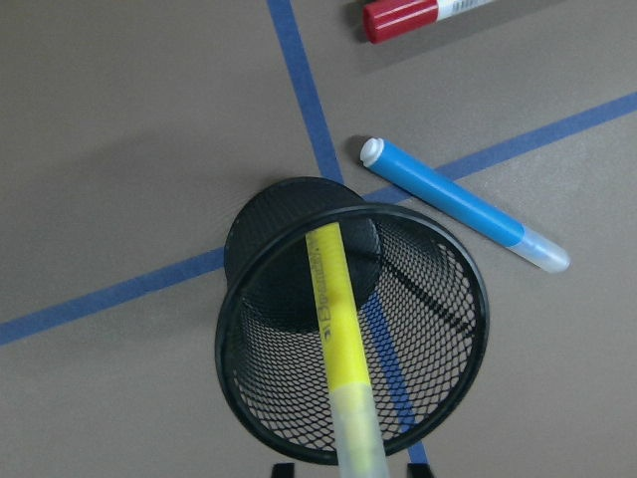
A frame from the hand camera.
Checking: how far is the spot at pixel [64, 335] from my camera right now (cm)? Digits only.
22.2
Which of the spot at pixel [430, 129] and the spot at pixel [321, 395] is at the front, depth-wise?
spot at pixel [321, 395]
Range to the spot at pixel [180, 455] (cm)? Digits only.
25.0
Relative to the camera, is the spot at pixel [549, 259] farther off than the spot at pixel [96, 111]? Return a boolean.
True
Estimate how far the spot at pixel [64, 335] lies from the spot at pixel [96, 111] in the physical scene. [cm] Digits only.
10.7
In three-dimensional space, how far apart are the spot at pixel [213, 289] and the spot at pixel [549, 259] (cm)? Digits only.
18.3
Find the distance between the spot at pixel [213, 289] and the camera. [cm] Digits only.
23.1
How far do you reckon the spot at pixel [321, 395] is from the spot at pixel [180, 455] (cm)? Digits only.
10.8
